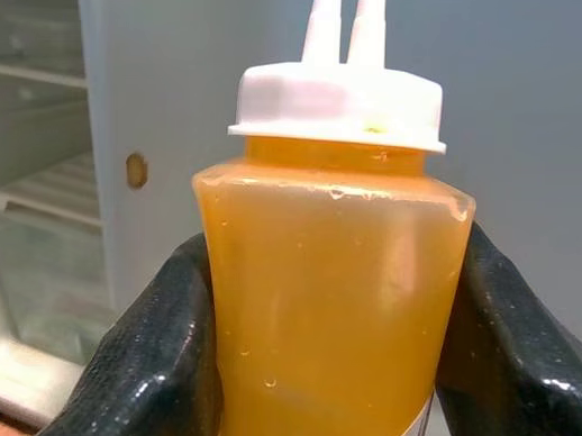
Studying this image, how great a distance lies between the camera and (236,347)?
71mm

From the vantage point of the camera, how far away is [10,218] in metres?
0.556

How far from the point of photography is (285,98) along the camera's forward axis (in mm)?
67

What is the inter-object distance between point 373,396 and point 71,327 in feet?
2.078

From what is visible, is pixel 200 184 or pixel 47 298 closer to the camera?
pixel 200 184

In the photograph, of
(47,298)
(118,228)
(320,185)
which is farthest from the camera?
(47,298)

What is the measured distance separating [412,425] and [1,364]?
72.0cm

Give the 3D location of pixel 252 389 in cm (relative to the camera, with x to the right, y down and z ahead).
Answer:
(-0.6, 2.7, 7.2)

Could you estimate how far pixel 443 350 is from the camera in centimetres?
7.7

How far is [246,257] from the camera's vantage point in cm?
6.6

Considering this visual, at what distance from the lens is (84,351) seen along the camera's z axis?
0.621 metres

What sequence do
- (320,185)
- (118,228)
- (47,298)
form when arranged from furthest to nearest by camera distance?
(47,298), (118,228), (320,185)

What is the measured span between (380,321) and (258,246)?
21mm

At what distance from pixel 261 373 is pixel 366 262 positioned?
24 mm

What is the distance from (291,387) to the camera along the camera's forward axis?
70 millimetres

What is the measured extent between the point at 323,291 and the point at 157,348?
0.076ft

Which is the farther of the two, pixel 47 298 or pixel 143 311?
pixel 47 298

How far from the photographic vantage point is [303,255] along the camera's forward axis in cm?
6.4

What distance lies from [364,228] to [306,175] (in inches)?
0.43

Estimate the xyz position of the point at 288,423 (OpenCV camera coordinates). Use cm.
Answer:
(0.0, 3.2, 7.2)

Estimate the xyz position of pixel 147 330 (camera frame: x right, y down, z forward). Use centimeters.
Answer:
(-1.9, 1.5, 6.1)

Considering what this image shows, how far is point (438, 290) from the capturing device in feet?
0.221

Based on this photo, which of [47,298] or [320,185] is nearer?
[320,185]
